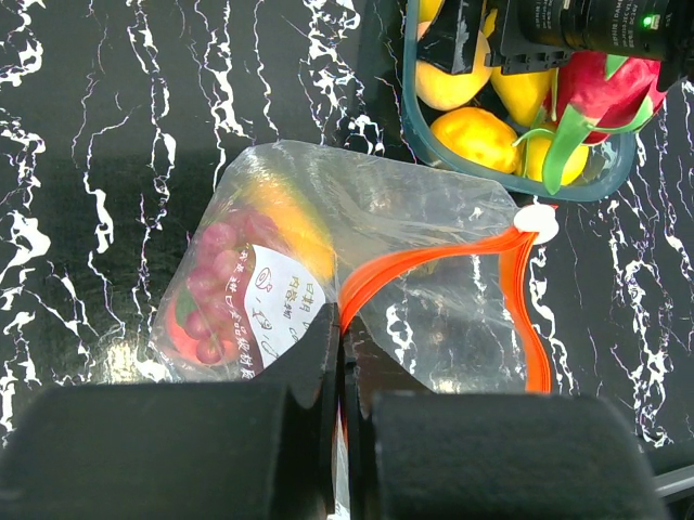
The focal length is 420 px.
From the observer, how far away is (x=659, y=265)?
0.51 m

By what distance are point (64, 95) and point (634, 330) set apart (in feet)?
2.05

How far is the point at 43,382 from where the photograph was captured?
0.32m

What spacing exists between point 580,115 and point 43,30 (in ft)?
1.49

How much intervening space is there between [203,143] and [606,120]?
13.77 inches

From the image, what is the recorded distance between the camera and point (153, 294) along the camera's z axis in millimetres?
346

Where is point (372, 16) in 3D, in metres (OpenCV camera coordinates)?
(0.025, -0.258, 0.437)

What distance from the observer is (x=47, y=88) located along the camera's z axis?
34.1 cm

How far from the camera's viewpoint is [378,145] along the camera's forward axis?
42.1 cm

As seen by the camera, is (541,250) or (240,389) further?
(541,250)

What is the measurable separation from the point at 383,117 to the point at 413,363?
0.24 metres

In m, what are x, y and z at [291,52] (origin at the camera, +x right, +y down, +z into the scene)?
(-0.055, -0.204, 0.406)

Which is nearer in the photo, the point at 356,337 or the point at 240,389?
the point at 240,389

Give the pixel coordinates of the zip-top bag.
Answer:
(435, 315)

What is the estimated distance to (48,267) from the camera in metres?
0.33

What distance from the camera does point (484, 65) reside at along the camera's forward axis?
1.177 feet

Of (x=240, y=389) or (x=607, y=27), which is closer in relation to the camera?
(x=240, y=389)

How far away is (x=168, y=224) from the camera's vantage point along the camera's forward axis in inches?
14.01
